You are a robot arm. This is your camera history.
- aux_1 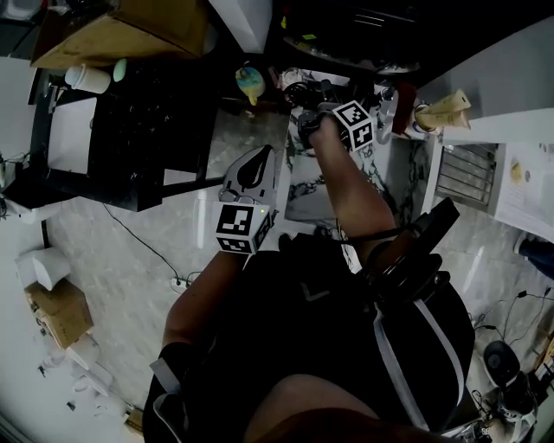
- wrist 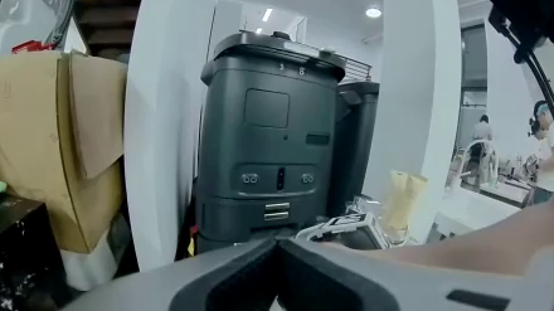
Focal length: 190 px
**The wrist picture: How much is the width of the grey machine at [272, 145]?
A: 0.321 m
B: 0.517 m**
B

